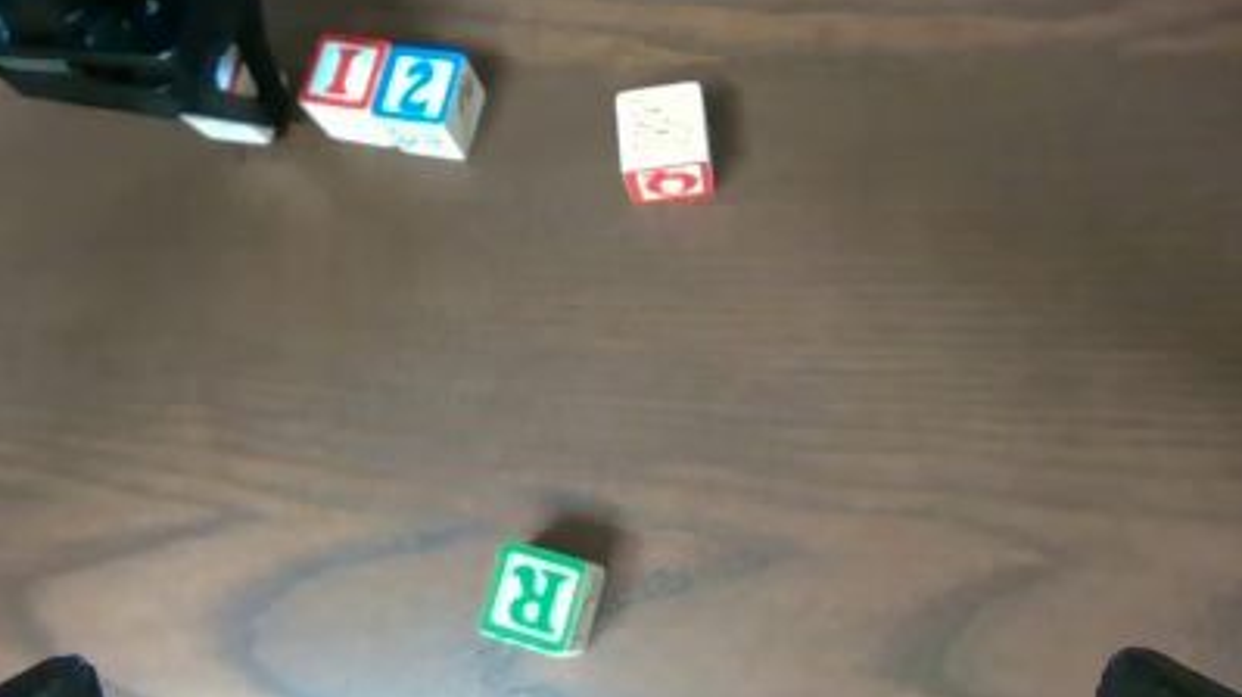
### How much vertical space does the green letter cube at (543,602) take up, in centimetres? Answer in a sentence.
It's 3.2 centimeters tall.

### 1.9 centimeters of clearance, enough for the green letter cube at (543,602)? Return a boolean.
false

